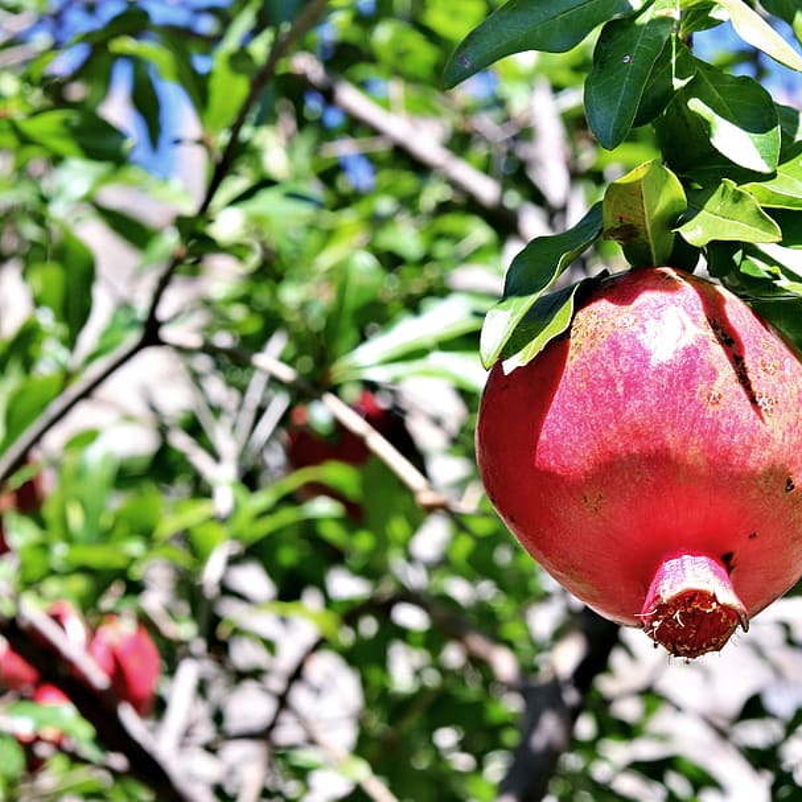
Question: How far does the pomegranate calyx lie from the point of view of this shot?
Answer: Around 519 mm

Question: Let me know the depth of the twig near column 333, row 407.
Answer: Around 769 mm

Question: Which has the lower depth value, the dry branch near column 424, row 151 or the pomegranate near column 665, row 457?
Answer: The pomegranate

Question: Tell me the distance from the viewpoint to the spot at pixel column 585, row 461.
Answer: Around 508 mm

